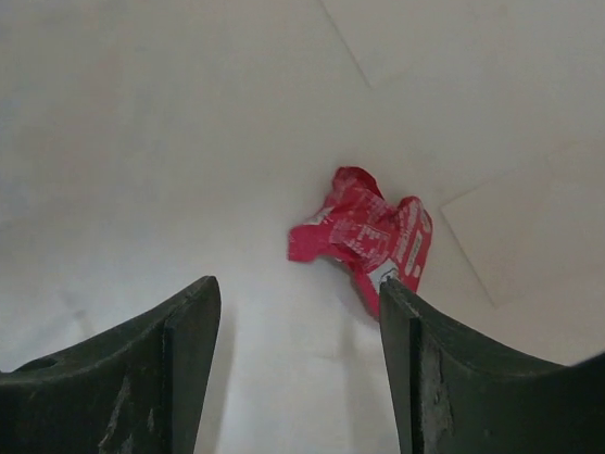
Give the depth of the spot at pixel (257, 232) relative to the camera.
24.7 centimeters

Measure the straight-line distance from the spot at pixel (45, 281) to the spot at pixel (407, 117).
24.0 centimeters

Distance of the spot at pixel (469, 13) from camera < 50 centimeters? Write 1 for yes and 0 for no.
1

